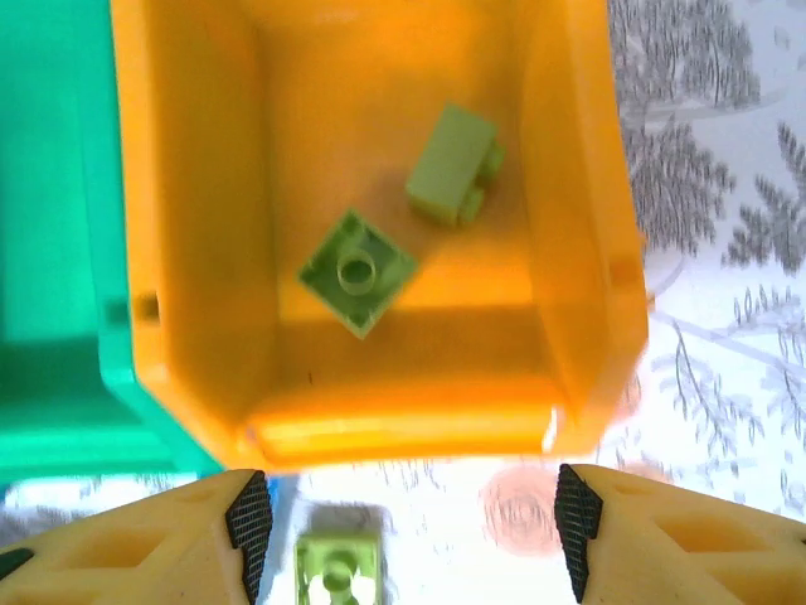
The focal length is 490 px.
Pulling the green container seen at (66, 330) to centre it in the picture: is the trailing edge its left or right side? Left.
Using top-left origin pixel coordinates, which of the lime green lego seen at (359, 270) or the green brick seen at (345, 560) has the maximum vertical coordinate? The green brick.
